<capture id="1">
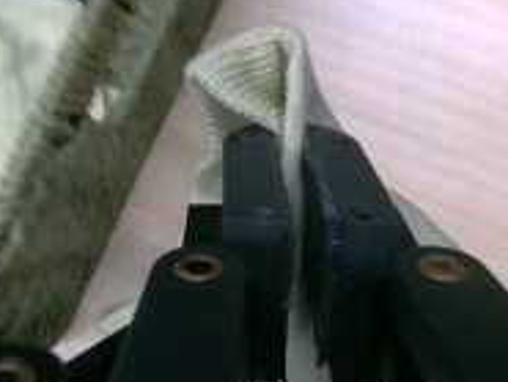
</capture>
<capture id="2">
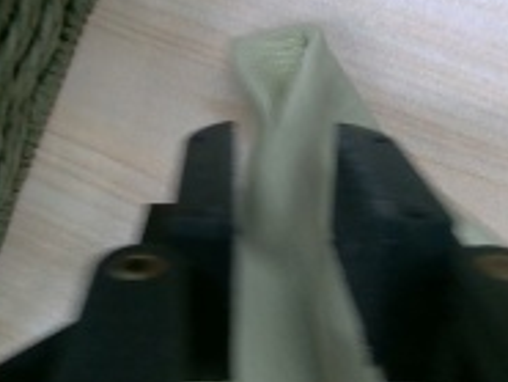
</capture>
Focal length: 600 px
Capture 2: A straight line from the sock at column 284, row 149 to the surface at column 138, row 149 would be 4 centimetres long.
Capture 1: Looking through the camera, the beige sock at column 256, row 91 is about 14 centimetres away.
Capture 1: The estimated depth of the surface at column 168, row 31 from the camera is 20 centimetres.
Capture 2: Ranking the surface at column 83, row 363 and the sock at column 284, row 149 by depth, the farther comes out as the sock at column 284, row 149.
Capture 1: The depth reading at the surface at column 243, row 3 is 26 centimetres.
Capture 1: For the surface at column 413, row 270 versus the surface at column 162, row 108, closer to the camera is the surface at column 413, row 270.
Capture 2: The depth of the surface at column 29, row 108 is 13 centimetres.
